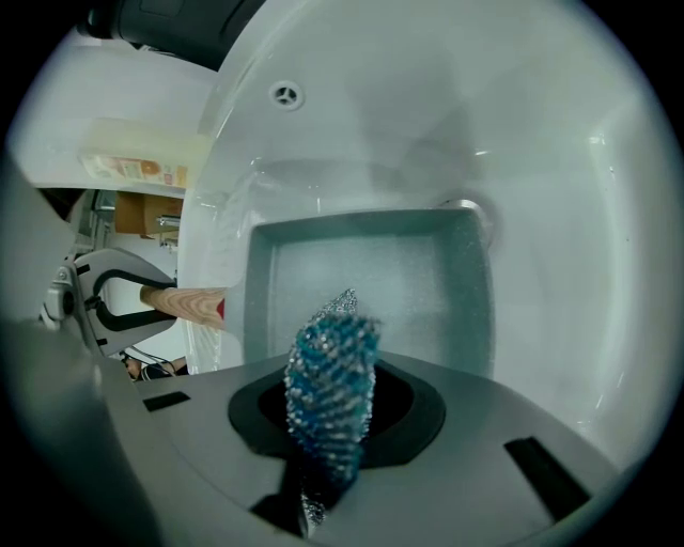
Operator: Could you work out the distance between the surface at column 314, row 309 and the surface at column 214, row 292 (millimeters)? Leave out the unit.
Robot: 97
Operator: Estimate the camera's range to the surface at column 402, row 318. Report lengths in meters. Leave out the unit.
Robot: 0.134
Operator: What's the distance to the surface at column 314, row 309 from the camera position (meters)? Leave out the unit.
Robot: 0.148
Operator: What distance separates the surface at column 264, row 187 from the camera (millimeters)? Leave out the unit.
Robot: 166
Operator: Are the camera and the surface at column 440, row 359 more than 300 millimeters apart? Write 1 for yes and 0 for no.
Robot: 0
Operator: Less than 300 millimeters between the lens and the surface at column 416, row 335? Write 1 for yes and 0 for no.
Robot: 1
